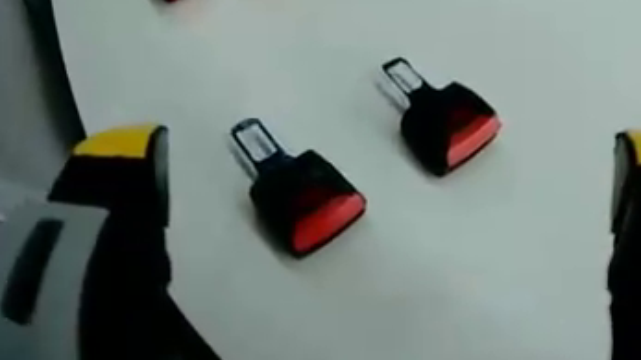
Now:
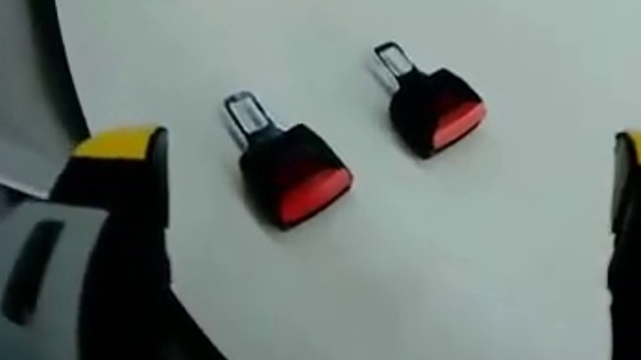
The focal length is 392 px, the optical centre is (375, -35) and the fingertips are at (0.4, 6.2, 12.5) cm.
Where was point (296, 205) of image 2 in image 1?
[310, 233]
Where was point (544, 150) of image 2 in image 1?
[559, 158]
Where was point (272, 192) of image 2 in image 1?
[285, 221]
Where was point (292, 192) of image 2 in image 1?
[306, 219]
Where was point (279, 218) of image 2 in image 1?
[293, 247]
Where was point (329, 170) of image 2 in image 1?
[342, 196]
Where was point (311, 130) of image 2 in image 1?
[321, 156]
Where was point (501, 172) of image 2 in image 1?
[516, 185]
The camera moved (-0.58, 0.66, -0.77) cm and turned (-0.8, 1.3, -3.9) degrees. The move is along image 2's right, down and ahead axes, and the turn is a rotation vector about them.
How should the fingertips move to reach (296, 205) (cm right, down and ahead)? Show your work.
Same point in image 1: (310, 233)
Lens distortion: too large to triangulate
Estimated depth: about 16.9 cm
Right of the camera: about -4.0 cm
Down from the camera: about 12.2 cm
Offset = (right, down, depth) - fingertips = (-4.0, 12.2, 16.9) - (0.4, 6.2, 12.5) = (-4.4, 6.0, 4.4) cm
Is that point where the fingertips would close? no
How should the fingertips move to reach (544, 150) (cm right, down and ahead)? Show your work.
Same point in image 1: (559, 158)
Lens distortion: too large to triangulate
Estimated depth: about 23.4 cm
Right of the camera: about 11.8 cm
Down from the camera: about 13.0 cm
Offset = (right, down, depth) - fingertips = (11.8, 13.0, 23.4) - (0.4, 6.2, 12.5) = (11.4, 6.8, 10.9) cm
Is that point where the fingertips would close? no
